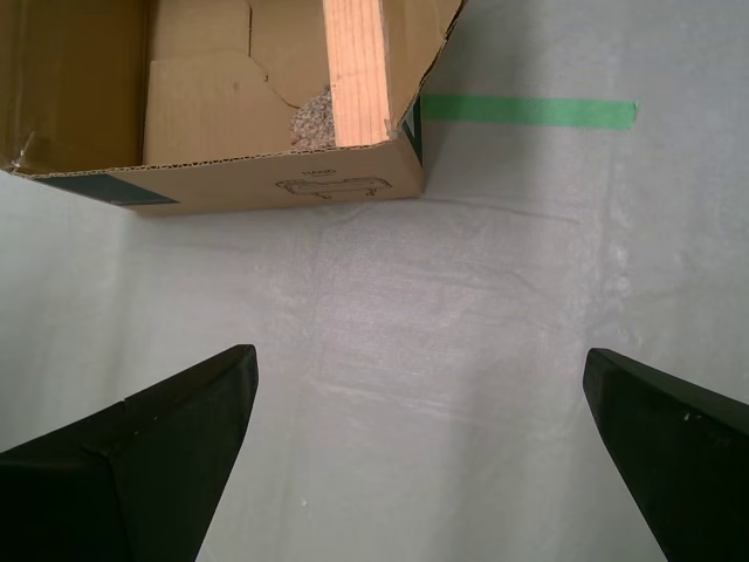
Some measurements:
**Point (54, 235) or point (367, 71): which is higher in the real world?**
point (367, 71)

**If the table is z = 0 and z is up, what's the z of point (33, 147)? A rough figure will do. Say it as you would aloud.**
nine centimetres

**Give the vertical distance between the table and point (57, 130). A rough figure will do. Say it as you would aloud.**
eight centimetres

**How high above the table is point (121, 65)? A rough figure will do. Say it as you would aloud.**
three centimetres

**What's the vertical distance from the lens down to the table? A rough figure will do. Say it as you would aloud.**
thirty-one centimetres

